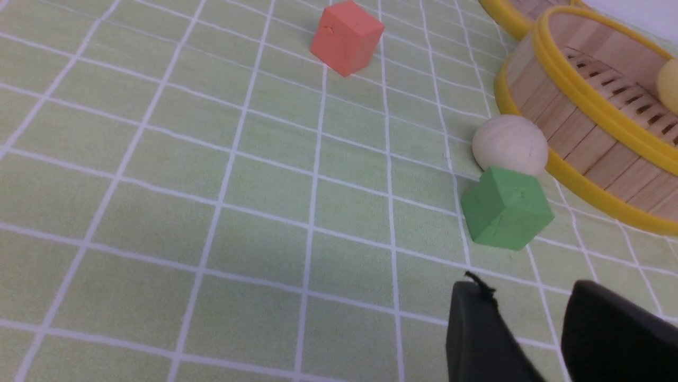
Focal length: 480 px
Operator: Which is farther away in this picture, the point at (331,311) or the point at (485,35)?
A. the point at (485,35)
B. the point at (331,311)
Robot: A
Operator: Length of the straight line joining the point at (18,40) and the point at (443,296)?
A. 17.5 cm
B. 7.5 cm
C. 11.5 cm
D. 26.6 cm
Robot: D
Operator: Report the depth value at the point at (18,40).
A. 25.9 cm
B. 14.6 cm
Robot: A
